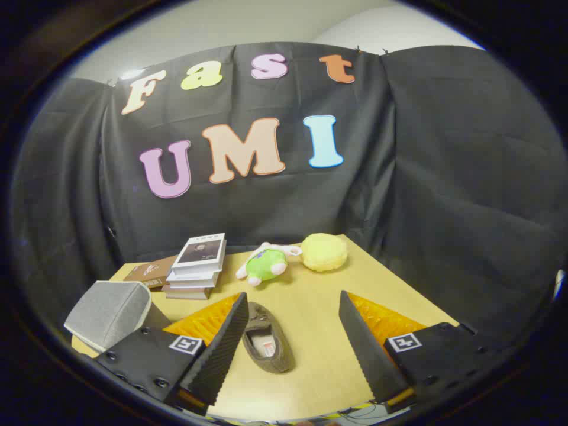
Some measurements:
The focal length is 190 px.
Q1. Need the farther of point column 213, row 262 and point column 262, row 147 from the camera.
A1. point column 262, row 147

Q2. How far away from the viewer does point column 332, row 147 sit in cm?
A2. 88.1 centimetres

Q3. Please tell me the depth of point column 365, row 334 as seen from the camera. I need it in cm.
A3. 7.6 centimetres

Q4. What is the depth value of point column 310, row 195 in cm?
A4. 94.2 centimetres

